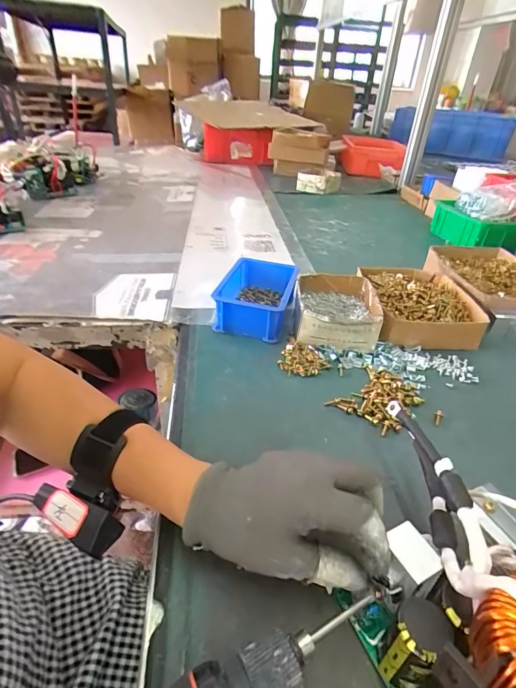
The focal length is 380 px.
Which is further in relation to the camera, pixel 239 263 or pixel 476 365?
pixel 239 263

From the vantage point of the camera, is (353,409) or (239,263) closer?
(353,409)

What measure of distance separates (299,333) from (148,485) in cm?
28.2

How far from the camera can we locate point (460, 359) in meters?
0.493

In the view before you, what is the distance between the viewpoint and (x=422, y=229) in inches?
36.42

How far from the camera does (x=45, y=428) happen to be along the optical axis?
0.297 metres

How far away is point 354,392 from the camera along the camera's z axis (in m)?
0.432

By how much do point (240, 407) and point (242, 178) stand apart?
1.076 metres

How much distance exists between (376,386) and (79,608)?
403mm

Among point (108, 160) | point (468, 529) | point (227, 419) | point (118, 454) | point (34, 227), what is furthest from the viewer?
point (108, 160)

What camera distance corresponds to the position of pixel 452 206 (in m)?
0.872

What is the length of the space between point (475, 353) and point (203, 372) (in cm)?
36.2

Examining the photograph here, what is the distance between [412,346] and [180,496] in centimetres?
36.6

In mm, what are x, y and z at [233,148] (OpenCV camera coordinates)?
(-95, -744, 1454)

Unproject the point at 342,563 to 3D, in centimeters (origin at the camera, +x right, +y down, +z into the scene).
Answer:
(5.4, 14.1, 24.5)

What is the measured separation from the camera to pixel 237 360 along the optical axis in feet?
1.558

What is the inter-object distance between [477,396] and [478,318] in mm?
131

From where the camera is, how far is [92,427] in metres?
0.298

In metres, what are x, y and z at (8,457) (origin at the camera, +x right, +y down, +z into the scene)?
(-0.530, 0.241, 0.810)

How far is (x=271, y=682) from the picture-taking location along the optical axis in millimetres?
196

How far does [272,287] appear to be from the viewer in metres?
0.594

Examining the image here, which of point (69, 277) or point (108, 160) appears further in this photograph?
point (108, 160)

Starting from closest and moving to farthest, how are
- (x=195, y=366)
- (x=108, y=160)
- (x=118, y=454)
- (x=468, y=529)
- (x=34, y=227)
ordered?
(x=468, y=529) < (x=118, y=454) < (x=195, y=366) < (x=34, y=227) < (x=108, y=160)
